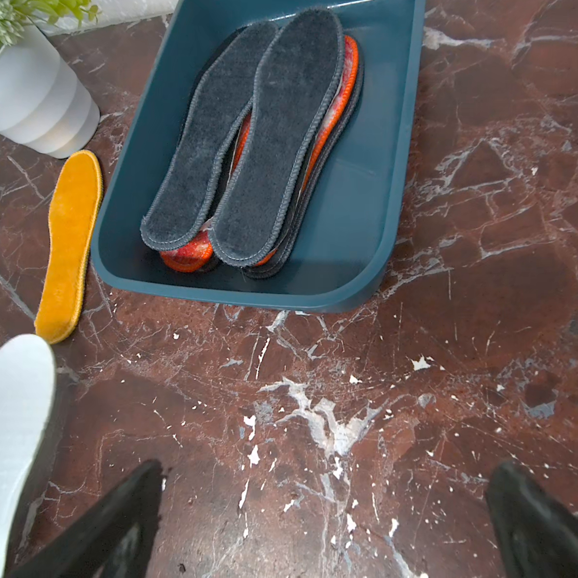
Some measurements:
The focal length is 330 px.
Q1. Going sideways, which direction moves the gripper toward the dark grey felt insole at x=222, y=100: right or left?
1: right 2: left
A1. 2

Q2. Looking at the dark grey felt insole at x=222, y=100, would the marble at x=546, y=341 have to come closer to the camera or go farther from it to end up there?
1: closer 2: farther
A2. 2

Q3. Select left or right: which side of the hand is the white insole at x=8, y=406 on in the photo?
1: left 2: right
A3. 1

